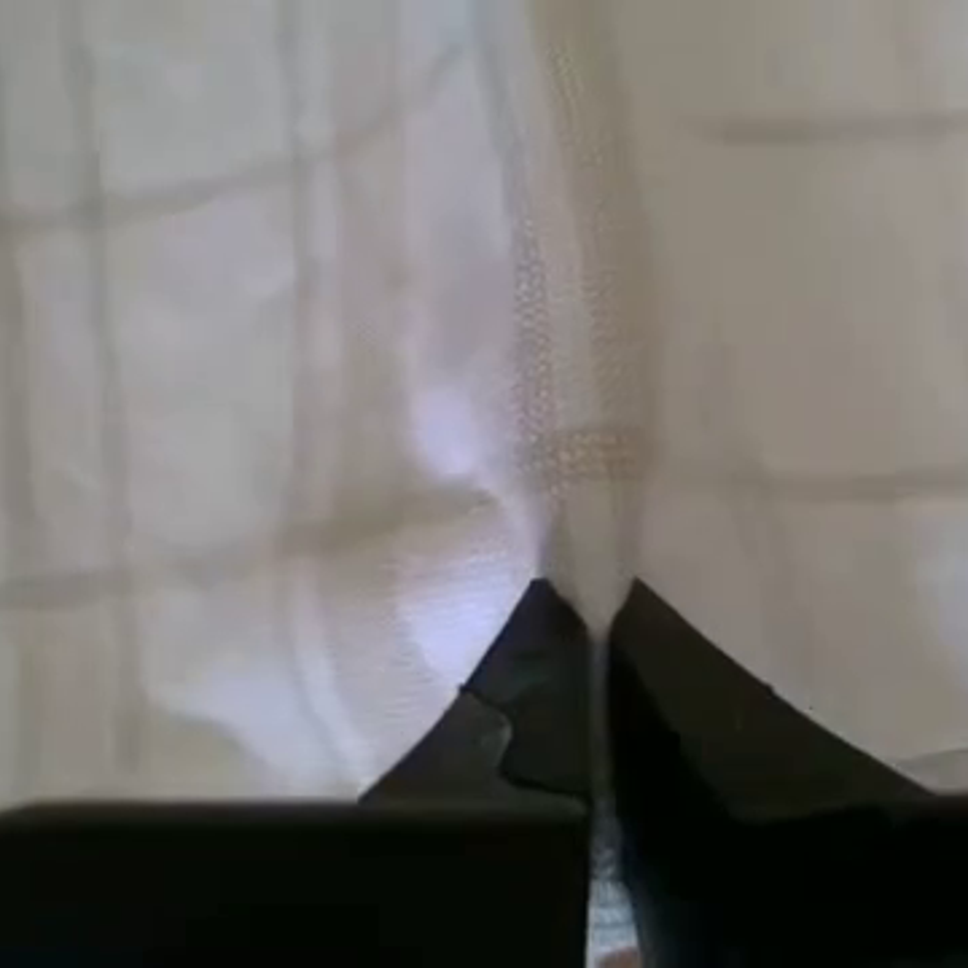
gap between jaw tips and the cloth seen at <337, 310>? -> 10 centimeters
